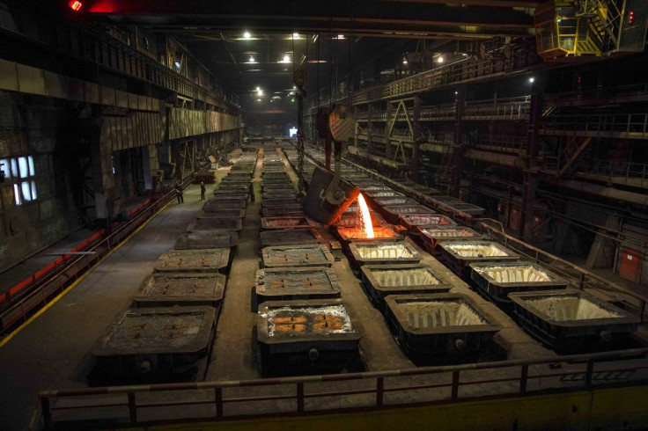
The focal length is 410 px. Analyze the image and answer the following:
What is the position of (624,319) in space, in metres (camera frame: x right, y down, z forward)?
(5.36, 1.86, 7.35)

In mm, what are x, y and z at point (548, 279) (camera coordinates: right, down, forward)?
(5373, 1525, 9844)

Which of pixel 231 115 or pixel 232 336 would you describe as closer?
pixel 232 336

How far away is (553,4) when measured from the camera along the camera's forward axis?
11.3 m

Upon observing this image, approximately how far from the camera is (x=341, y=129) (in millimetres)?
10898

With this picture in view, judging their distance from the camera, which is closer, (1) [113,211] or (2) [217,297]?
(2) [217,297]

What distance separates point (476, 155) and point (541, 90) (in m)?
6.44

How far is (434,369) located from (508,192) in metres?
20.5

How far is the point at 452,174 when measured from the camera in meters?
27.3

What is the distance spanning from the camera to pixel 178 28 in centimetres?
1355

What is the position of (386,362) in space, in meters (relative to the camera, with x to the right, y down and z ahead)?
(1.07, 2.55, 7.14)

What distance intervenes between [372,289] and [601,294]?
5.42 m

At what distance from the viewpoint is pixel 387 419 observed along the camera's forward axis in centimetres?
581

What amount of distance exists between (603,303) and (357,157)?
150 feet

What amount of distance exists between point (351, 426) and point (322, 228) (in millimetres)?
10519

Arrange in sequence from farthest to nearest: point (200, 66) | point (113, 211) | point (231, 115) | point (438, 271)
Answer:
point (231, 115) > point (200, 66) > point (113, 211) > point (438, 271)

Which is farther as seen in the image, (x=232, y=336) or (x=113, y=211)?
(x=113, y=211)

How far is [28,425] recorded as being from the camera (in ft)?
17.3

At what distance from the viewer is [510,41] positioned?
58.9 ft

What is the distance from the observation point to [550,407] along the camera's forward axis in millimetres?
6152

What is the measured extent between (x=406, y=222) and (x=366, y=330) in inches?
317

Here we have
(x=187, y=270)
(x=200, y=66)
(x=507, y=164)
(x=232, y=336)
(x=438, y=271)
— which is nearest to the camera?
(x=232, y=336)

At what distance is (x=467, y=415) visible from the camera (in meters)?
6.00
